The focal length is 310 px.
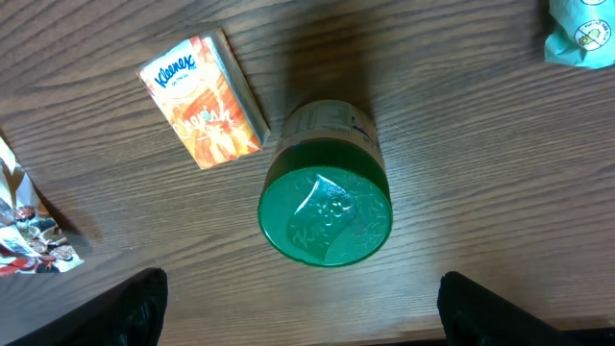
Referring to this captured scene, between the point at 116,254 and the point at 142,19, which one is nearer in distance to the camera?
the point at 142,19

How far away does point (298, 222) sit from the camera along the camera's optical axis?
6.00 inches

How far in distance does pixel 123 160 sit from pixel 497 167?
28.4 centimetres

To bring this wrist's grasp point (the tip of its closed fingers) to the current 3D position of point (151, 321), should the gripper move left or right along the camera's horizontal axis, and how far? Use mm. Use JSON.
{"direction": "left", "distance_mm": 43}

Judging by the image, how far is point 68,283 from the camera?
35.4 centimetres

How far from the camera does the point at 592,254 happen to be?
25.3 centimetres

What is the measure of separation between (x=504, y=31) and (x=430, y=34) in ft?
0.133

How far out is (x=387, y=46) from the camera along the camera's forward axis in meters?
0.183

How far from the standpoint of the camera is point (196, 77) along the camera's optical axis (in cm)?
17.6

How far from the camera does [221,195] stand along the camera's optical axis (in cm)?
25.9

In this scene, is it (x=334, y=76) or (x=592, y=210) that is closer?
(x=334, y=76)

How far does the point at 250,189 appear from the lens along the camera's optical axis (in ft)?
0.830

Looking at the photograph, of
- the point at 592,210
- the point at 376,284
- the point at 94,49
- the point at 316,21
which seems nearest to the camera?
the point at 316,21

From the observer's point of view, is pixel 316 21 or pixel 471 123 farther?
pixel 471 123

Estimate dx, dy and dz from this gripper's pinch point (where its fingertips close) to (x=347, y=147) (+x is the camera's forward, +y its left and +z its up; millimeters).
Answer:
(54, -21, 46)

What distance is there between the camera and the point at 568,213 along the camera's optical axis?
0.770ft

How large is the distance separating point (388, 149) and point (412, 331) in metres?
0.231

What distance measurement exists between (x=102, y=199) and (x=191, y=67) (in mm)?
176

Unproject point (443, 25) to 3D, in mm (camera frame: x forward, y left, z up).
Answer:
(174, -78, 82)

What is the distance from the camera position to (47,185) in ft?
0.894

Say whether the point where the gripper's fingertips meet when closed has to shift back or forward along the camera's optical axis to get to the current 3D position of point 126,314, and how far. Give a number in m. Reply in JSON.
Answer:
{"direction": "back", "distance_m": 0.020}

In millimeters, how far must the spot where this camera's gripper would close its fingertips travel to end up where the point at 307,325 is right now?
293

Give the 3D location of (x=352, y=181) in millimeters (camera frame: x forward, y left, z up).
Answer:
(139, -21, -4)

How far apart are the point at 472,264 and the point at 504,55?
181mm

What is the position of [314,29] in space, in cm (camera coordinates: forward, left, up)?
(18.3, -0.6, 8.4)

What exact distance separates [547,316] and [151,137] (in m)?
0.397

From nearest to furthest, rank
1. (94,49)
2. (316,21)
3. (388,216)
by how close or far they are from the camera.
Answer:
(388,216) < (316,21) < (94,49)
